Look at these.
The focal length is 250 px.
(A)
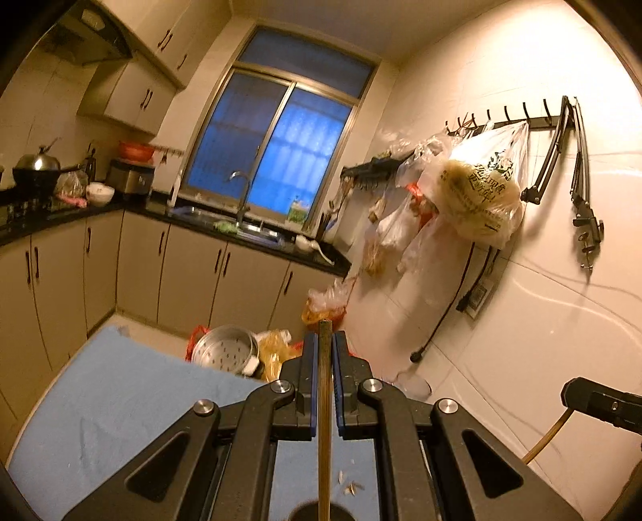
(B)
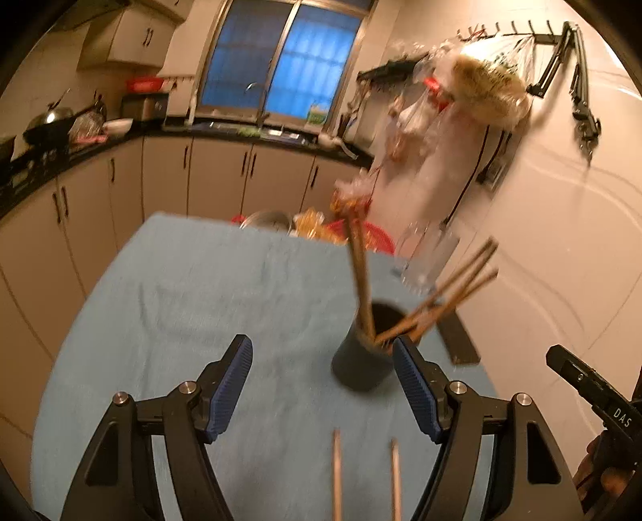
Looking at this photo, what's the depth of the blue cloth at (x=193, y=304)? 32.2 centimetres
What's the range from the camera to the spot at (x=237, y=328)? 31.9 centimetres
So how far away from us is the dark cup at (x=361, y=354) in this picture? 25.1 centimetres
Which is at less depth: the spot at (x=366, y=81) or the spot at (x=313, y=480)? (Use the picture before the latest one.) The spot at (x=313, y=480)
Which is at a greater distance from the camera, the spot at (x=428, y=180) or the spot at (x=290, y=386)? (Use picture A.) The spot at (x=428, y=180)
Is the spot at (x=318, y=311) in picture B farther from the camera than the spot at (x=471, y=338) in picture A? Nope
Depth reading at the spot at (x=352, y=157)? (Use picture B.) 135.2 centimetres
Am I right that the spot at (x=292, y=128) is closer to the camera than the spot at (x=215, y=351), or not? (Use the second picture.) Nope
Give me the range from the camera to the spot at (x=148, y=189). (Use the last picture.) 123.1 centimetres
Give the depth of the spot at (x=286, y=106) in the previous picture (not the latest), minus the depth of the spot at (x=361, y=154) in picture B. 22.1 centimetres
